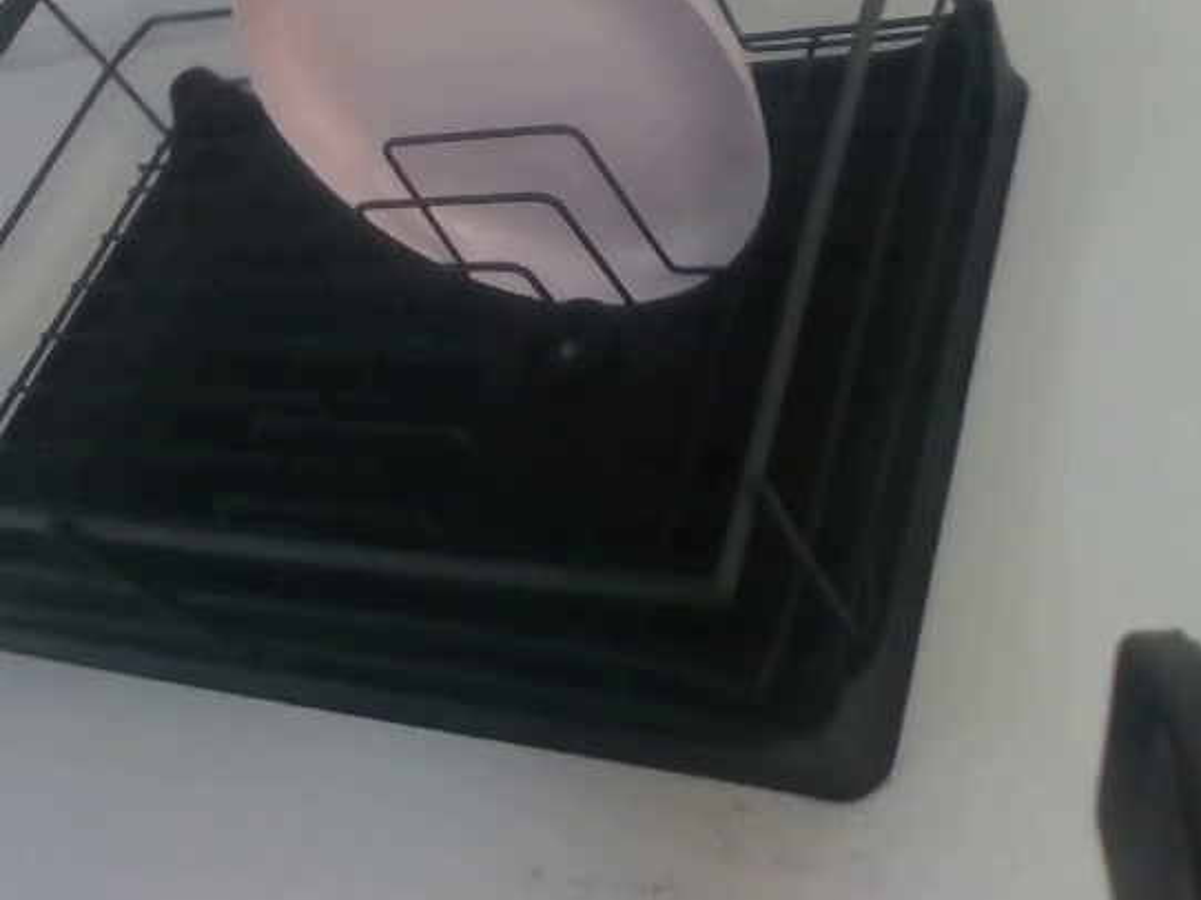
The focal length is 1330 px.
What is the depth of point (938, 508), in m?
0.451
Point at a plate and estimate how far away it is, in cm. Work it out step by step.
Location: (435, 36)
Edges: (269, 114), (761, 114)
Size in the image = 761 - 269 = 492 px
Real size: about 17.6 cm
Depth = focal length * real size / size in the image = 1330 * 17.6 / 492 = 47.6 cm
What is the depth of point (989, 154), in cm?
50.6
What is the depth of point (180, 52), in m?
0.766
